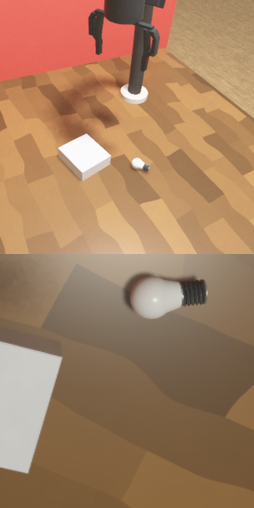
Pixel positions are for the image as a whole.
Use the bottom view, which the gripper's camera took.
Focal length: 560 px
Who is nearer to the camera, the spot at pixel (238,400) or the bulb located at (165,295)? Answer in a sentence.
Between the spot at pixel (238,400) and the bulb located at (165,295), the one that comes first in depth is the bulb located at (165,295).

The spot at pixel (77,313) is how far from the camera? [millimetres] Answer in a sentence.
The estimated depth of the spot at pixel (77,313) from the camera is 381 millimetres.

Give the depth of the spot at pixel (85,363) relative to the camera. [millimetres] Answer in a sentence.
Measured from the camera, the spot at pixel (85,363) is 395 millimetres away.

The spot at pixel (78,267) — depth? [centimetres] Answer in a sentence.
From the lens, the spot at pixel (78,267) is about 37.0 centimetres away.

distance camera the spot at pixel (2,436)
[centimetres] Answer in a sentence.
The distance from the camera to the spot at pixel (2,436) is 36.8 centimetres.

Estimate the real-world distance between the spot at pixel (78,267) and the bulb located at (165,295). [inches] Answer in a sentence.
The distance of the spot at pixel (78,267) from the bulb located at (165,295) is about 2.4 inches.

